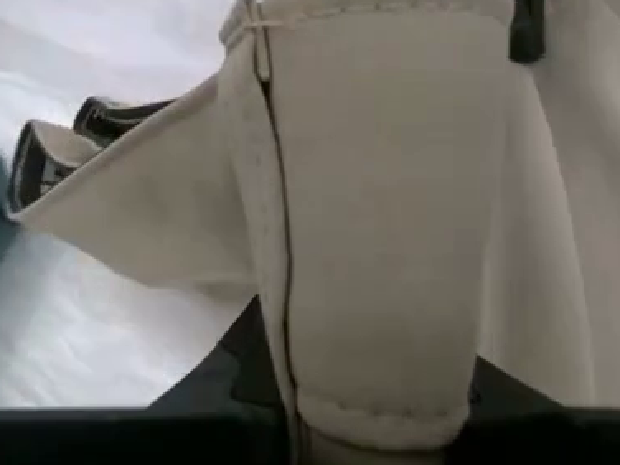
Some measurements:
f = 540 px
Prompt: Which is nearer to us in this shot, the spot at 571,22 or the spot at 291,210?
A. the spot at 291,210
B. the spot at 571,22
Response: A

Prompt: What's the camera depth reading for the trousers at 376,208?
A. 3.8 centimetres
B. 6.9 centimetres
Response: B

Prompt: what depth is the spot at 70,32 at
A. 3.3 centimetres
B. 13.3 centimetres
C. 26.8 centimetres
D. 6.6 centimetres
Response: C

